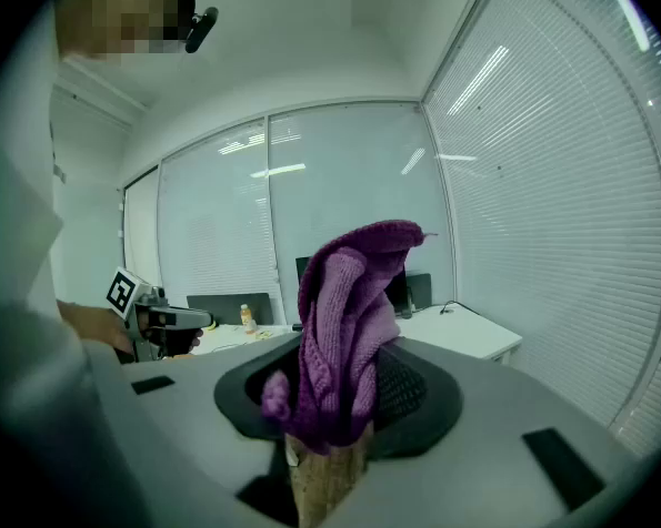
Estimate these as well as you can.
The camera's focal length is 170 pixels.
The spot at (x=491, y=219) — depth in inches? Answer in JSON. Answer: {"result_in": 26.3}
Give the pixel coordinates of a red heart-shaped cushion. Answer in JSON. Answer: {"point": null}
Point to the cloth, then give the depth in inches. Answer in JSON. Answer: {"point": [346, 330], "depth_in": 3.4}
